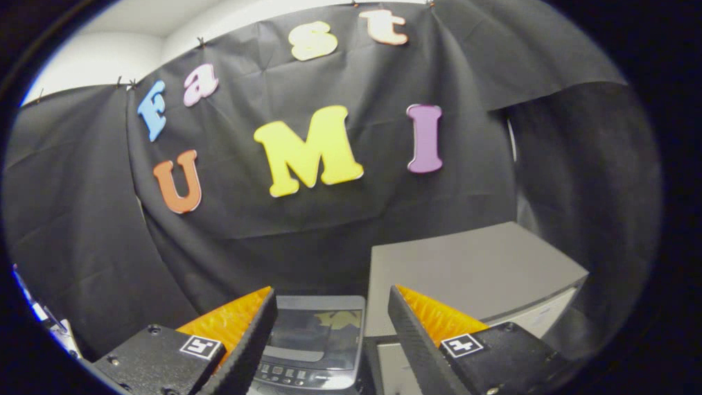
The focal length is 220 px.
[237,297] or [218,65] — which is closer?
[218,65]

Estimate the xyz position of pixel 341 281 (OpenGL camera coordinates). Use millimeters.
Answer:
(-35, -418, -912)

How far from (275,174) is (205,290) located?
2.861 feet

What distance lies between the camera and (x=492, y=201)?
0.80m

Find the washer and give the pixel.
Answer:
(314, 353)

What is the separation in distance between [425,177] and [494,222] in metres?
0.40

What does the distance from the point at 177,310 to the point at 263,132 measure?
3.880ft

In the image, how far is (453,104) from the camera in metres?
0.74

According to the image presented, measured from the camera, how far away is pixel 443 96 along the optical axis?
0.74 metres

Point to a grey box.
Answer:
(467, 276)

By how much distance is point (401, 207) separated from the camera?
837 millimetres

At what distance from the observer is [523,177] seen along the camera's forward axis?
65.9 cm

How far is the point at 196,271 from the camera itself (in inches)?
35.94

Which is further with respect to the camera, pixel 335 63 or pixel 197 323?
pixel 335 63

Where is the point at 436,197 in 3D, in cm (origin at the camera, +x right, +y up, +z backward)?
(33.5, 0.3, -82.3)

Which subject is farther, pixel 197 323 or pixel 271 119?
pixel 271 119

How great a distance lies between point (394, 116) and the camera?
30.01 inches

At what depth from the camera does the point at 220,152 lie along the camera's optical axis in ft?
2.64

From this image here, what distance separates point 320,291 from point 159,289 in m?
0.90
